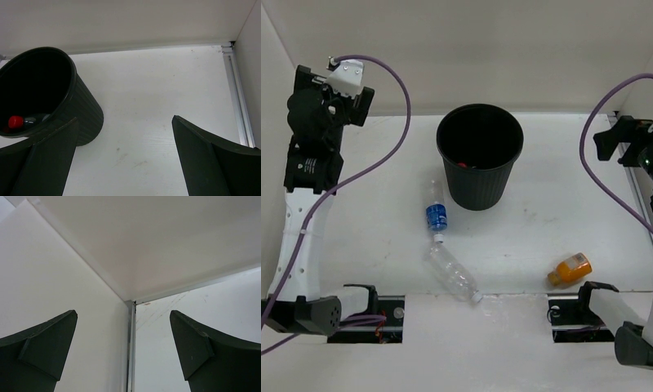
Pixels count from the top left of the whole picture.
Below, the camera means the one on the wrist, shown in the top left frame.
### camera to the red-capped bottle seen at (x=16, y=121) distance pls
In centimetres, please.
38

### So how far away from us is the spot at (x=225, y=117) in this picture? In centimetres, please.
51

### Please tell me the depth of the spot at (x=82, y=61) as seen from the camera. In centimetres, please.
74

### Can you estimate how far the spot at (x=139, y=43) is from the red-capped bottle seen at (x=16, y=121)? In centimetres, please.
55

